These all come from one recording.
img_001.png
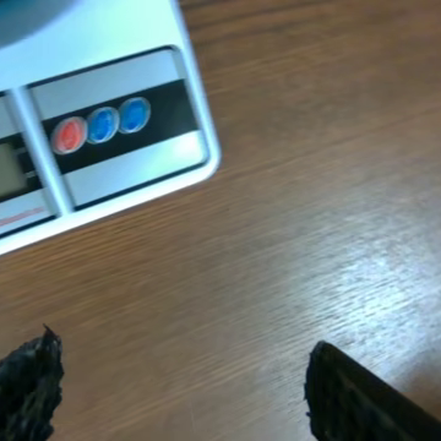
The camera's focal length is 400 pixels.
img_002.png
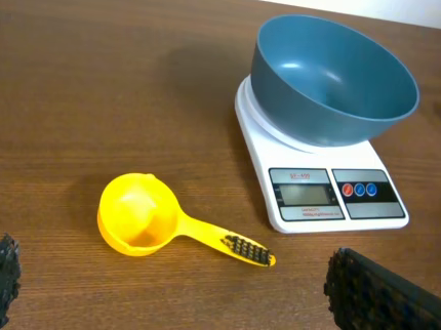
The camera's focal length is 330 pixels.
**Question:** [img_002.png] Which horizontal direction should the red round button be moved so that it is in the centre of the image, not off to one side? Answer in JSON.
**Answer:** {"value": "left"}

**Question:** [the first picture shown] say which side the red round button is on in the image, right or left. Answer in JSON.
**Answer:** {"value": "left"}

